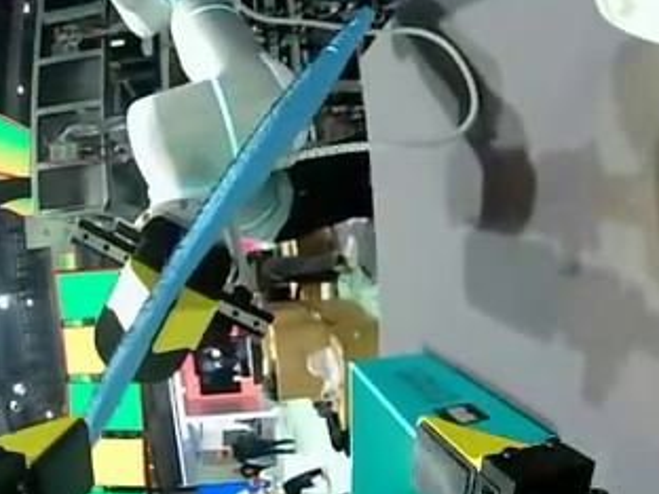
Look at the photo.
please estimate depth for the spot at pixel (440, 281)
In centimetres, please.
Approx. 69.8 centimetres
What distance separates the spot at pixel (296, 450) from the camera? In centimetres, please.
Approx. 565.8 centimetres
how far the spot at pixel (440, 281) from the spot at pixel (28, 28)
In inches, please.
Approx. 274.5 inches
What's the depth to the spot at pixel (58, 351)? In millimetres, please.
Approx. 6059 millimetres
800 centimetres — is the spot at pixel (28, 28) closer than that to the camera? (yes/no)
Yes
